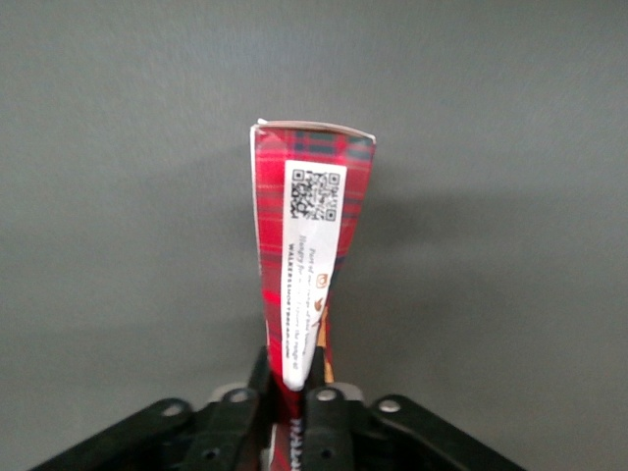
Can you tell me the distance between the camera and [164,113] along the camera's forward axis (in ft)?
0.704

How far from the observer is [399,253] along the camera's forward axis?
239 millimetres

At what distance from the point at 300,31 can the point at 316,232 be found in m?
0.146

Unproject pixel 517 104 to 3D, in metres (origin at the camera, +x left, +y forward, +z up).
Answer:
(-0.118, 0.223, 0.080)

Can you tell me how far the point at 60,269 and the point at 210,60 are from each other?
0.154 meters

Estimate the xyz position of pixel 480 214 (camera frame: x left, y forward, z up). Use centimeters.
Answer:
(-10.2, 23.6, 1.6)

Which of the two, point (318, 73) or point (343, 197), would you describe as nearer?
point (343, 197)

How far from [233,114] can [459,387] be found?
0.232m

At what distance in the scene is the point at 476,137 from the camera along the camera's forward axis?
226 mm

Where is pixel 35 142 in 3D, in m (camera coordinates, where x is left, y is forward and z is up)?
(0.159, 0.215, 0.056)

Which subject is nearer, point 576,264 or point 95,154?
point 95,154

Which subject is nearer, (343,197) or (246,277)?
(343,197)

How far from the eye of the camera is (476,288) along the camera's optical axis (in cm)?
24.7

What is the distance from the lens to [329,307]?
0.802ft

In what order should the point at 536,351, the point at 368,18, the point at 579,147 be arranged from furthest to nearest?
1. the point at 536,351
2. the point at 579,147
3. the point at 368,18

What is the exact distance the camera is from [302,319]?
122 millimetres

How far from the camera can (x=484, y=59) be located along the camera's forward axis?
0.217 m

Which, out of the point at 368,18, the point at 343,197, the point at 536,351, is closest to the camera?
the point at 343,197

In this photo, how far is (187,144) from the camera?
219 millimetres

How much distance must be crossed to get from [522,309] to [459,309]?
0.043 m

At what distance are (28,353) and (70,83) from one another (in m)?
0.169

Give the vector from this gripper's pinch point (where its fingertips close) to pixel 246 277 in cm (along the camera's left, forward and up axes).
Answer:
(3.2, 7.4, 3.0)

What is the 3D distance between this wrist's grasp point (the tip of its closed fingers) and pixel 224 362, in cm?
10.3

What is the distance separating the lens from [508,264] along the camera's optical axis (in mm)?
245

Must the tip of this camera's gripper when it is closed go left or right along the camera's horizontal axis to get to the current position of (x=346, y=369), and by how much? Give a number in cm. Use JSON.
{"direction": "right", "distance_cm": 3.2}

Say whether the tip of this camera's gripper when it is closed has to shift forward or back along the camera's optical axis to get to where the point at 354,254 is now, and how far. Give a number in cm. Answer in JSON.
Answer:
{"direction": "forward", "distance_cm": 7.4}
